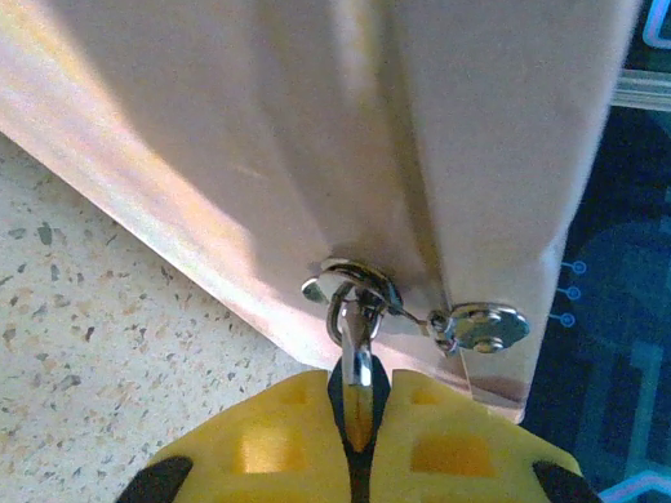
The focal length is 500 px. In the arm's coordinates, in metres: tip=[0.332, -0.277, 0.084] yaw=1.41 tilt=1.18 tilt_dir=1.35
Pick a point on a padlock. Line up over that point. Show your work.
Padlock: at (356, 391)
Where the gripper would land: (82, 304)
Error right in the image ≈ -0.008 m, after correcting for the viewing angle (in raw pixels, the point is right of the landing spot)
Error up in the image ≈ 0.014 m, after correcting for the viewing angle (in raw pixels, the point is below the landing spot)
Image right, in the arm's axes = (cos(yaw), sin(yaw)) = (cos(1.41), sin(1.41)) = (0.160, 0.987)
Image up, in the arm's axes = (-sin(yaw), cos(yaw)) = (-0.987, 0.160)
Move = error right · image right + error up · image up = -0.008 · (0.160, 0.987) + 0.014 · (-0.987, 0.160) = (-0.015, -0.006) m
New position = tip + move = (0.332, -0.277) + (-0.015, -0.006) = (0.317, -0.283) m
Length of the move = √((-0.015)² + (-0.006)²) = 0.016 m
Lined up before moving (within 0.02 m)? 0.016 < 0.02, so yes
